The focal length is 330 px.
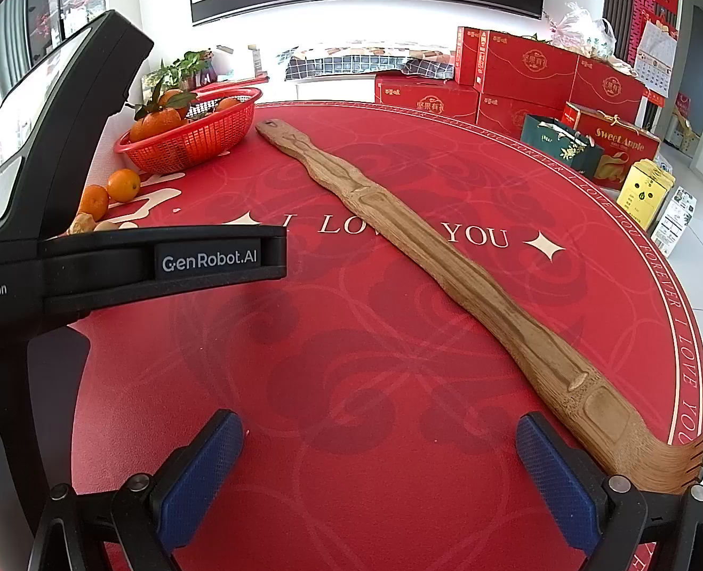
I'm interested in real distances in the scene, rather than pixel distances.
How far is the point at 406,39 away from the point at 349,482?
6.255 ft

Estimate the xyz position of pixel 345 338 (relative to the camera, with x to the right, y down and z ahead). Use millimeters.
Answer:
(-2, 22, 137)

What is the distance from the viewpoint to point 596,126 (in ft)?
3.049

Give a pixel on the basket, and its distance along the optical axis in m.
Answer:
(194, 138), 0.254 m

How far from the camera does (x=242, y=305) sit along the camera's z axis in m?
0.155

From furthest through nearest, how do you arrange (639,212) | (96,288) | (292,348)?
(639,212) → (292,348) → (96,288)

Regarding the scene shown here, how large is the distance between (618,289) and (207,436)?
21.8 centimetres

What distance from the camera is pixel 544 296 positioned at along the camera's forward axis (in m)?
0.147

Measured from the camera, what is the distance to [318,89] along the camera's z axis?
138.6 cm

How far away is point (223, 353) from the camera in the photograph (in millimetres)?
136

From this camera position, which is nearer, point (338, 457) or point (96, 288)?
point (96, 288)

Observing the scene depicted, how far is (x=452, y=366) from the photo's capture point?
0.407 feet

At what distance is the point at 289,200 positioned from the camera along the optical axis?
22.0 centimetres

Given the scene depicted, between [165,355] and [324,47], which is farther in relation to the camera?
[324,47]

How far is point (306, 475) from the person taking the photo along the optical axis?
0.098 meters

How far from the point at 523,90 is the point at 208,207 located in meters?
1.339

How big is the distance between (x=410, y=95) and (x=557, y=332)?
1300mm

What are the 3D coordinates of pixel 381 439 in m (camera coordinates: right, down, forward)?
(0.010, 0.054, 0.106)
